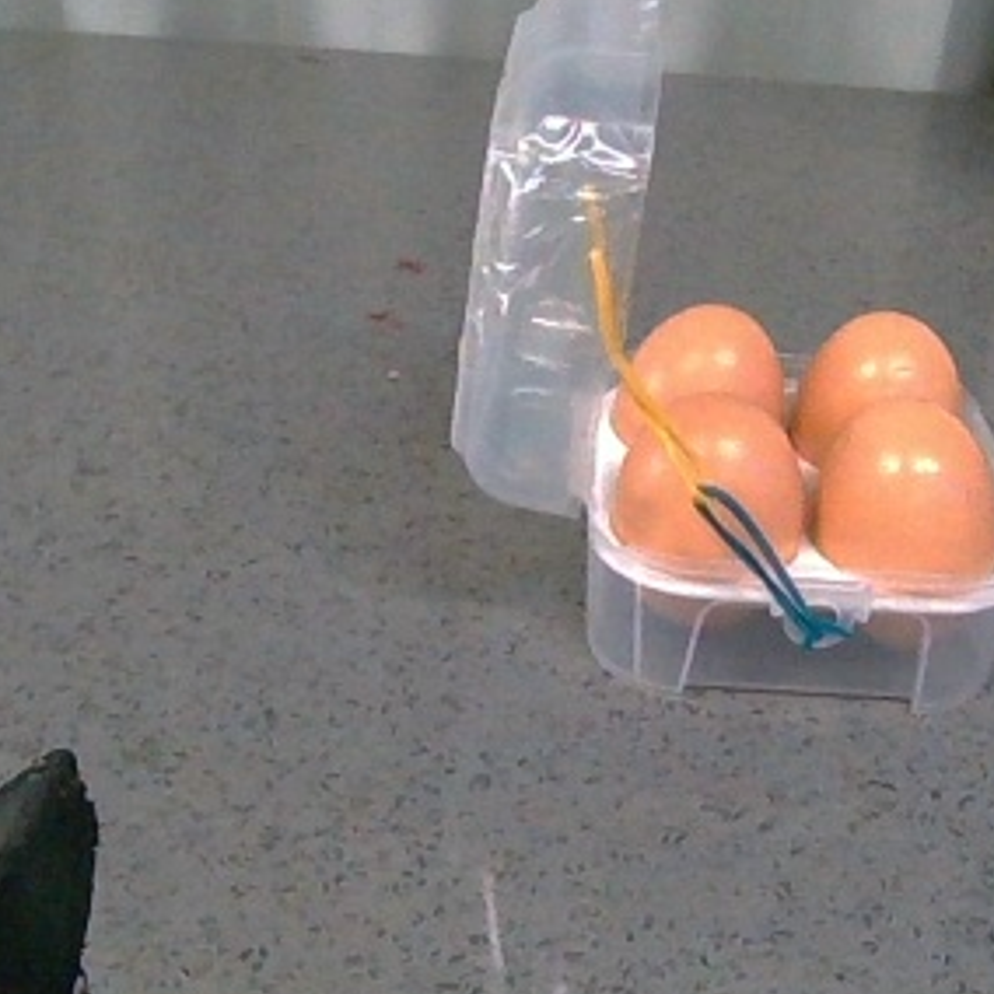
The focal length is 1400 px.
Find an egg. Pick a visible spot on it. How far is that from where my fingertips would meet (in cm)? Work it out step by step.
Where the fingertips would meet: at (659, 805), depth ≈ 10.2 cm
Egg: at (883, 351), depth ≈ 33.7 cm
Ahead = object depth − fingertip depth = 33.7 − 10.2 = 23.5 cm
Right of the fingertips ≈ 7.5 cm
Down from the fingertips ≈ -6.0 cm
Distance = √(ahead² + right² + down²) = √(23.5² + 7.5² + (-6.0)²) = 25.4 cm
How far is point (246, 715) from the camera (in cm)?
30.5
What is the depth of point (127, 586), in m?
0.342
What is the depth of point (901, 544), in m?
0.299
